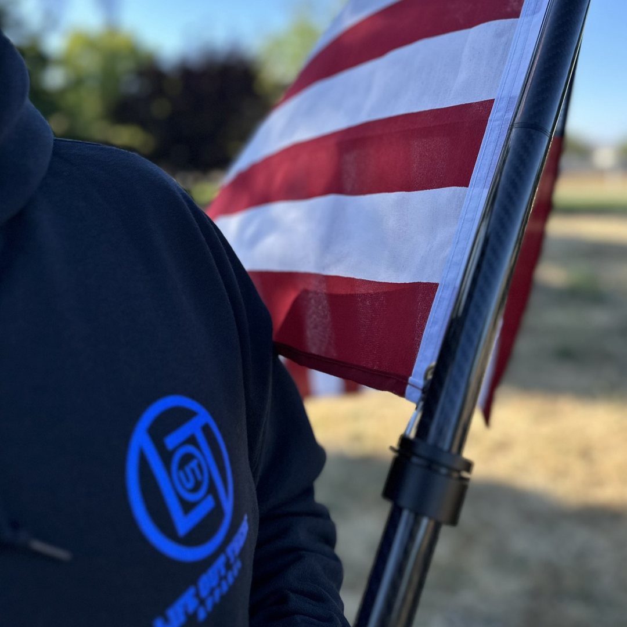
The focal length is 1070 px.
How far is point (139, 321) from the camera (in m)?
0.639
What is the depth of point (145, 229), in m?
0.674
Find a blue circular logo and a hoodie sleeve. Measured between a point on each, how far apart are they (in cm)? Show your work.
Blue circular logo: at (180, 478), depth ≈ 62.0 cm
Hoodie sleeve: at (282, 472), depth ≈ 76.4 cm
Gap in the image plane ≈ 5.8 cm
Depth gap = 76.4 - 62.0 = 14.4 cm
Total distance = sqrt(gap in the image plane^2 + depth gap^2) = sqrt(5.8^2 + 14.4^2) = 15.5 cm
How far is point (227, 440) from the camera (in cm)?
65.2
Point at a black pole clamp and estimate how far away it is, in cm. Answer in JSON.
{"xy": [428, 480], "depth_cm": 61.5}
